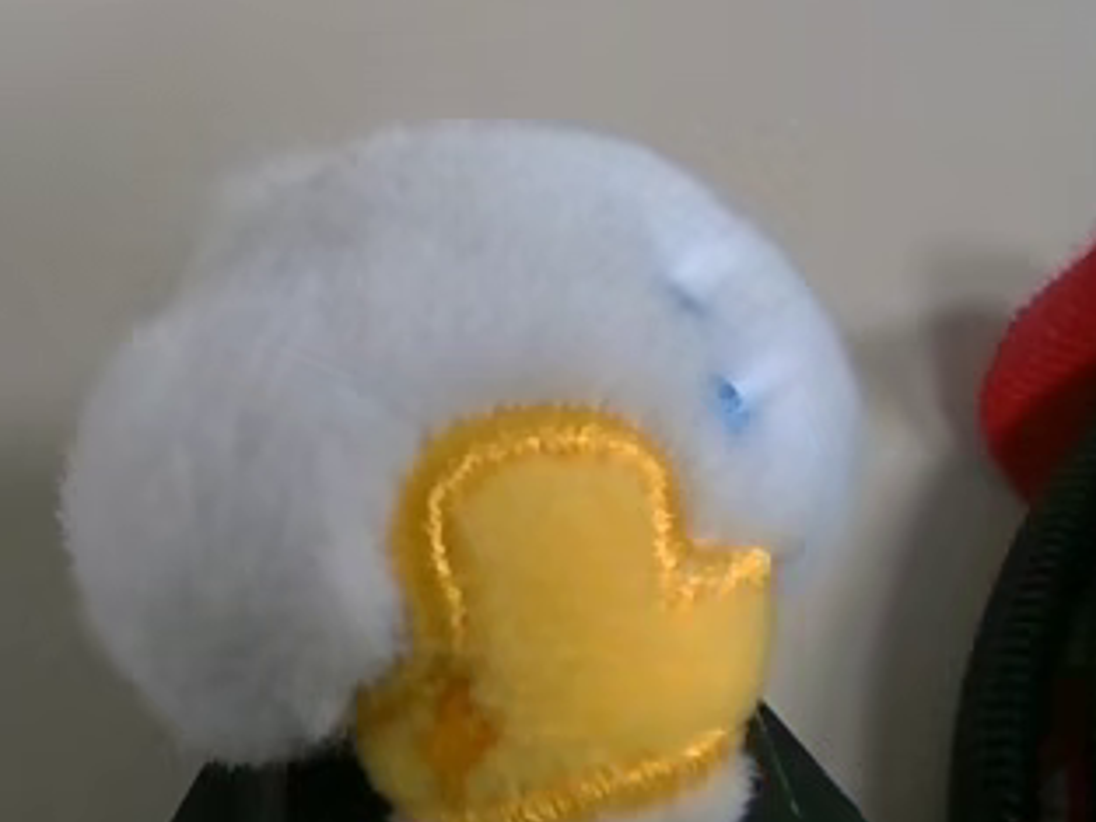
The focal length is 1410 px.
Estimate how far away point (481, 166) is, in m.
0.070
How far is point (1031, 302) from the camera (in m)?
0.145
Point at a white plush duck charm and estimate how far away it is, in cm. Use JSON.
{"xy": [460, 491], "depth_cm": 6.3}
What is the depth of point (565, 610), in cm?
6.3
